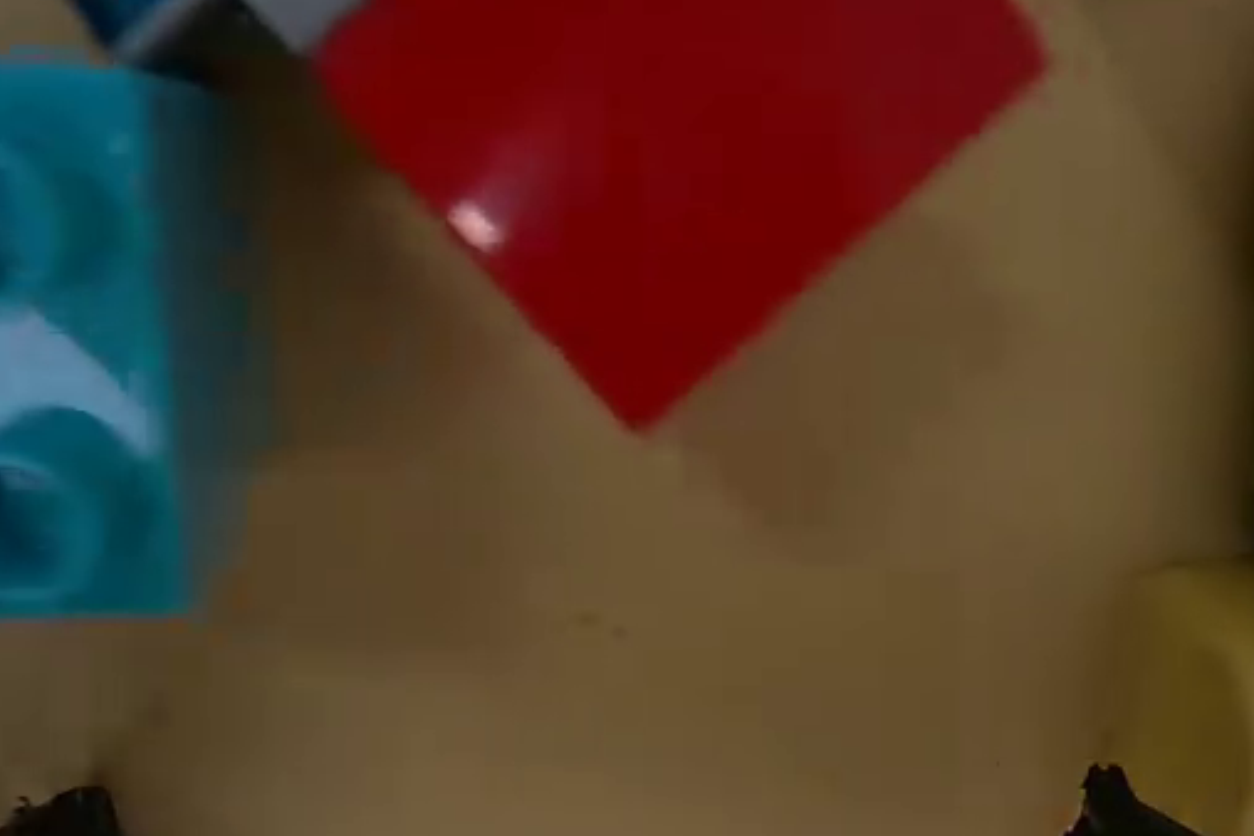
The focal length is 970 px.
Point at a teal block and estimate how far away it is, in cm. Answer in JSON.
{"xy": [8, 342], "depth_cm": 5.6}
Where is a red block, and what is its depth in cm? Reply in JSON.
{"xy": [688, 110], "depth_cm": 5.6}
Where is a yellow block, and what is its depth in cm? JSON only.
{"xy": [1235, 725], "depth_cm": 9.7}
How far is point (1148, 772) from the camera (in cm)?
10.8
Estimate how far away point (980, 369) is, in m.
0.095
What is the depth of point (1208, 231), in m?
0.095
